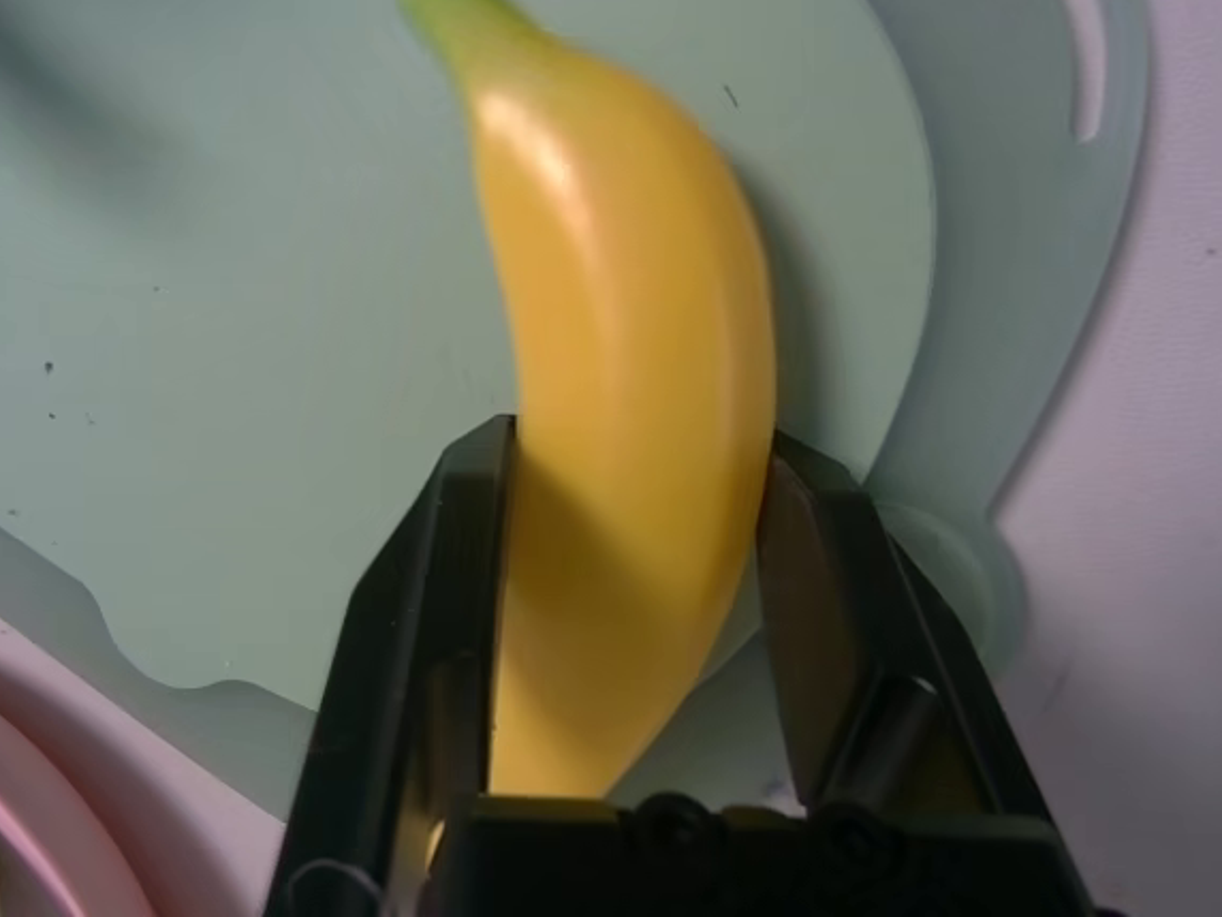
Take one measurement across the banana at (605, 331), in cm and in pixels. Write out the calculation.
Actual span ≈ 9.9 cm
Edge pixels: (572, 45), (654, 737)
Apparent span = √((654 - 572)² + (737 - 45)²) = 697 px
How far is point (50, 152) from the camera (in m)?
0.17
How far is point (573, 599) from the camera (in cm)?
11.8
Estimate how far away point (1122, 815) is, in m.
0.14
